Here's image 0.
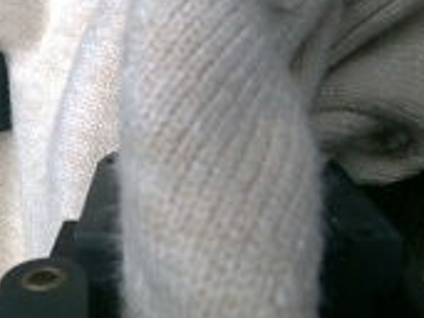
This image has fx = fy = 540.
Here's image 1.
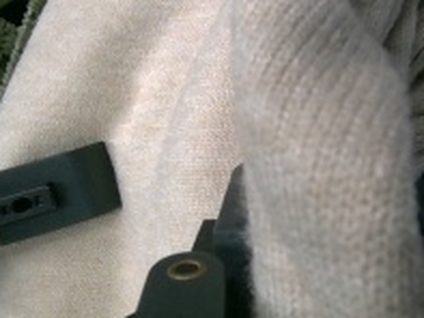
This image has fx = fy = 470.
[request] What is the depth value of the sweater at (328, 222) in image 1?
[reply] 61 mm.
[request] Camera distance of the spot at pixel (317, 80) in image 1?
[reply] 64 mm.
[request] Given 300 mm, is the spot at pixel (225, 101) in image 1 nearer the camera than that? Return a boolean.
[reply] True
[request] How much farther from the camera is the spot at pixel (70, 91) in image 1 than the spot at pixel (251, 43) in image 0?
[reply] 108 mm.
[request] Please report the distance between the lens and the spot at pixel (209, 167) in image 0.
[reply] 66 mm.
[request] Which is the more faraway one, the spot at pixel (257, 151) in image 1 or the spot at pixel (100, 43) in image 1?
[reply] The spot at pixel (100, 43) in image 1.
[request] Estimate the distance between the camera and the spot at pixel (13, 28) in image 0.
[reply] 162 mm.
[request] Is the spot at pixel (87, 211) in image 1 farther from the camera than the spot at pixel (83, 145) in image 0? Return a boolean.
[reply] True
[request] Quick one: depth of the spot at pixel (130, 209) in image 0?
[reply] 70 mm.
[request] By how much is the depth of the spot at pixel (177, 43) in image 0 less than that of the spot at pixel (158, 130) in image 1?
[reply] 93 mm.
